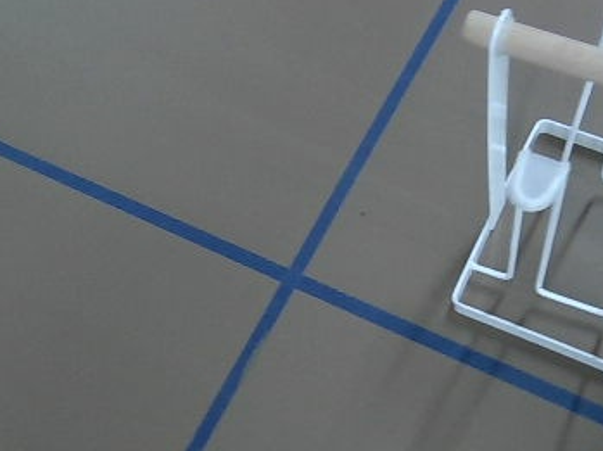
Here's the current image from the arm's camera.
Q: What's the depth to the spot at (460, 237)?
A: Somewhere near 479 mm.
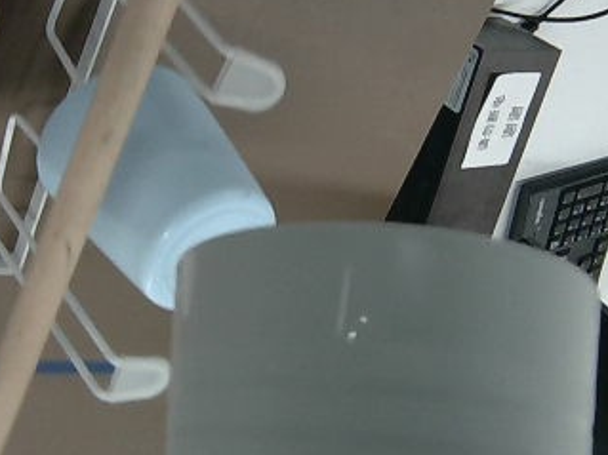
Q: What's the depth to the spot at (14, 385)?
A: Somewhere near 289 mm.
